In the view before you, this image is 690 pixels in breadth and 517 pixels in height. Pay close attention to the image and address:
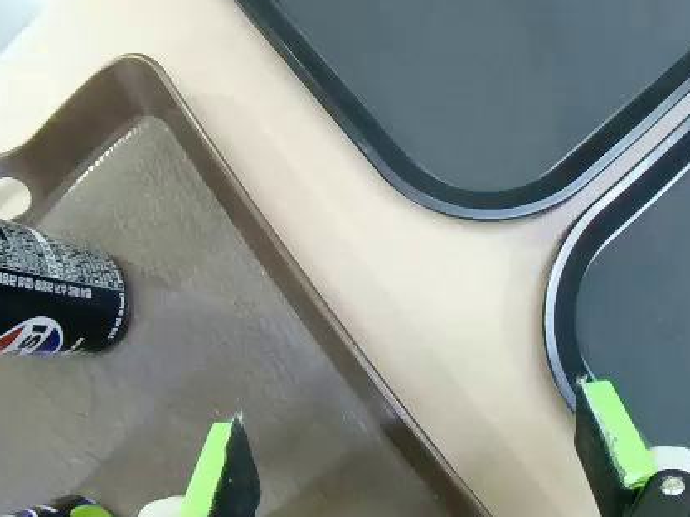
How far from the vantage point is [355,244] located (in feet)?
0.825

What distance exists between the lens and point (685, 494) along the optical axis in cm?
8.3

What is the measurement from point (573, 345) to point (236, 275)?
145 mm

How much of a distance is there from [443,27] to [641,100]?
0.092 m

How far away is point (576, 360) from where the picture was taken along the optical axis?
223 mm

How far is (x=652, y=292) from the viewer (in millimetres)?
220

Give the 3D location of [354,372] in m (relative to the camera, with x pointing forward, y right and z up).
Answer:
(0.243, 0.003, -0.047)

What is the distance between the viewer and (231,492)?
0.115 m

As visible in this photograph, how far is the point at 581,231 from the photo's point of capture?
0.226 m

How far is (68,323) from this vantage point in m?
0.226

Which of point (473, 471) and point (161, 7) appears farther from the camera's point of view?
point (161, 7)

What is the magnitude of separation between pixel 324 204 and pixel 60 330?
0.402 feet

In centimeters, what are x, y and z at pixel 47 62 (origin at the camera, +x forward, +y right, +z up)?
(30.0, -17.1, 10.9)

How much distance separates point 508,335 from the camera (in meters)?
0.234

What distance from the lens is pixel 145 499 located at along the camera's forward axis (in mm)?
261

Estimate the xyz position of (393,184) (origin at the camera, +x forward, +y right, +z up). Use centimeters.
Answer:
(24.6, 2.0, 3.1)

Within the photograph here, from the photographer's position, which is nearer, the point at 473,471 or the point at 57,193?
the point at 473,471

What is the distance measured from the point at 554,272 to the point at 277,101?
0.143 meters

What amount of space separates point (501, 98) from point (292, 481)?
187 millimetres

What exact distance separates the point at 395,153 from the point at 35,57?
22.0 cm
